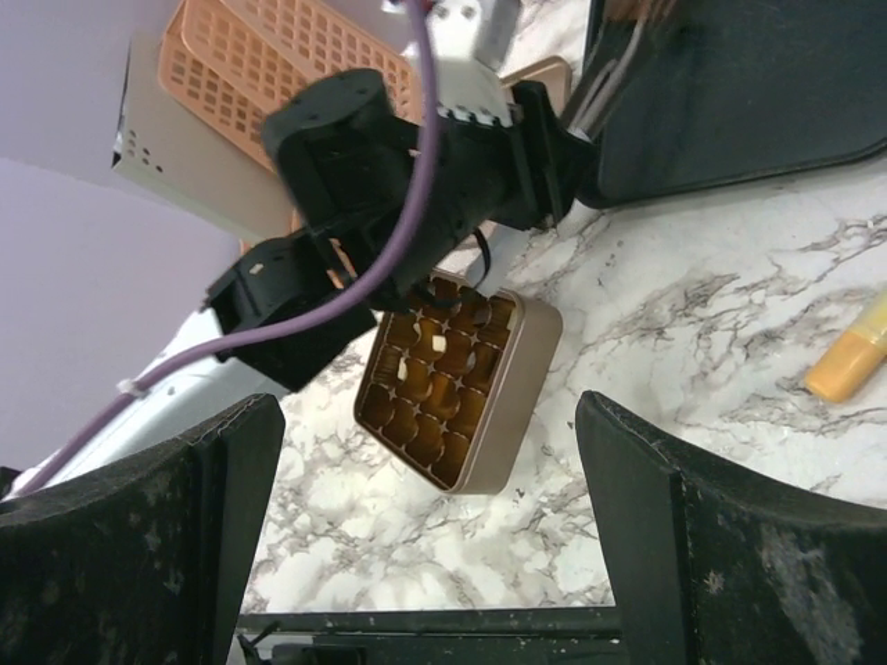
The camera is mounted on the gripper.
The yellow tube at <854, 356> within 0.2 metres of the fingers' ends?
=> No
